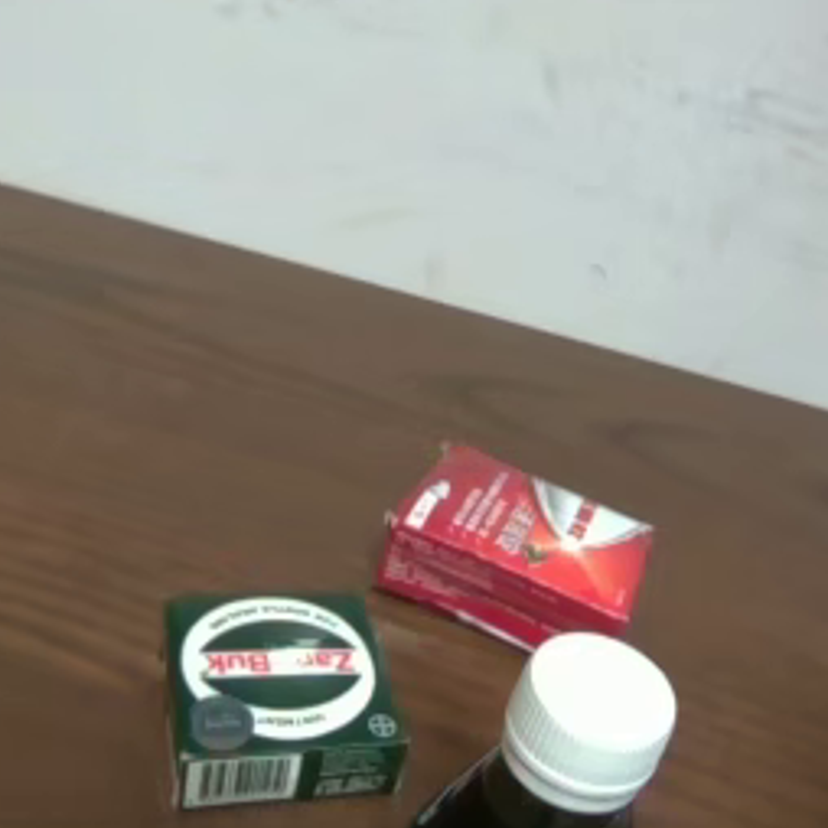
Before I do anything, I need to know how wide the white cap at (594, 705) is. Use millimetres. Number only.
28
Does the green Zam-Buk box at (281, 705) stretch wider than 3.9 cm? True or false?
true
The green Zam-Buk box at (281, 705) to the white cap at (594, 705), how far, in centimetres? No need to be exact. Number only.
12
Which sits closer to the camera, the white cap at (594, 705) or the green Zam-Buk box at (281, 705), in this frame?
white cap
